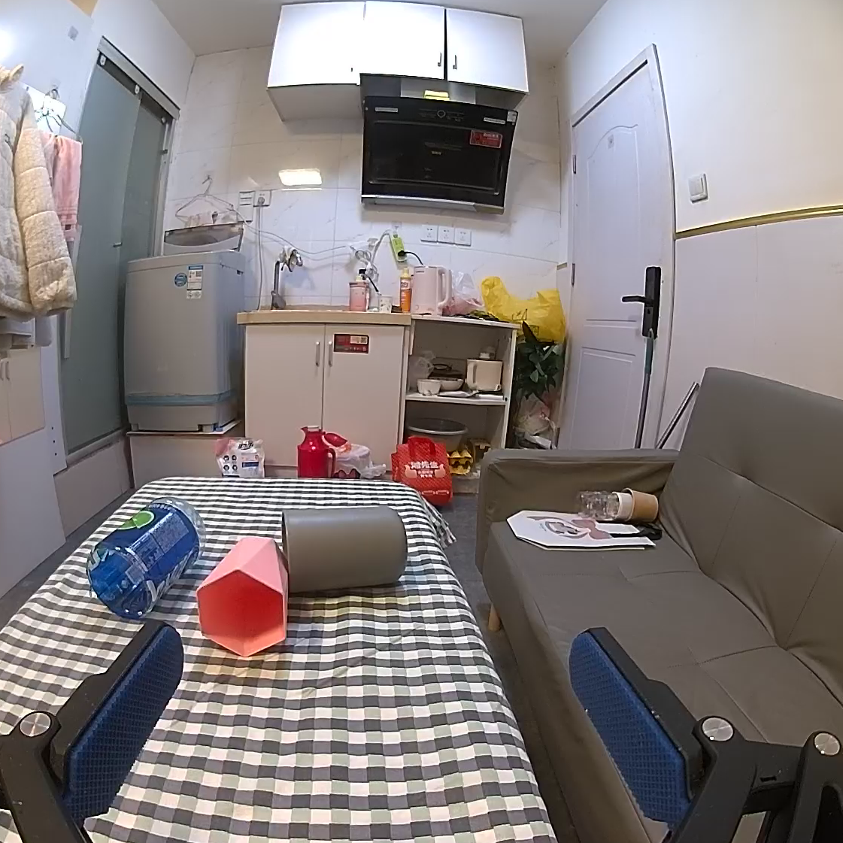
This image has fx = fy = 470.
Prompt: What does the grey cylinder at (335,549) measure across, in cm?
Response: Just about 7 centimetres.

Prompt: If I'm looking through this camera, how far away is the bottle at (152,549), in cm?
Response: 33 centimetres or so.

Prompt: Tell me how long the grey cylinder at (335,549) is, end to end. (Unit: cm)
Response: 10 centimetres or so.

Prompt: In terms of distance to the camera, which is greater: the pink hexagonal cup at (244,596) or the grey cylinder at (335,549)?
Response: The more distant is the grey cylinder.

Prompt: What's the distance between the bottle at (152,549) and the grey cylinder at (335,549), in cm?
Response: roughly 15 centimetres

